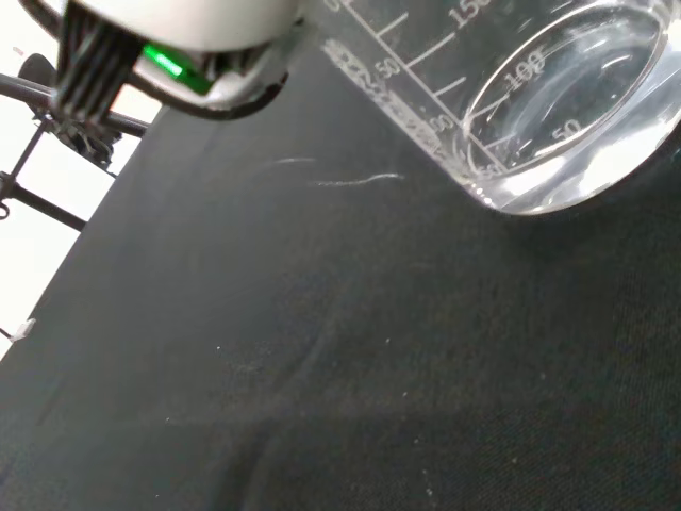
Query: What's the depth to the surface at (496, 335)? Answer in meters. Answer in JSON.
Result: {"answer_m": 0.145}
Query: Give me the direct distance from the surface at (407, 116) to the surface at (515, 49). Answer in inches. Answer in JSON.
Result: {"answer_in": 1.0}
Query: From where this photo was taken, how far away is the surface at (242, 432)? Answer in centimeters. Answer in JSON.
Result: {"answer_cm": 19.9}
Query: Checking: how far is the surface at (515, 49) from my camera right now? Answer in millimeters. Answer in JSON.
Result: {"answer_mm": 136}
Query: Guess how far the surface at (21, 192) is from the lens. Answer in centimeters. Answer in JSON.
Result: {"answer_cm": 88.7}
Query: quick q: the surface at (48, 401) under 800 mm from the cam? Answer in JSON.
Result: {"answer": true}
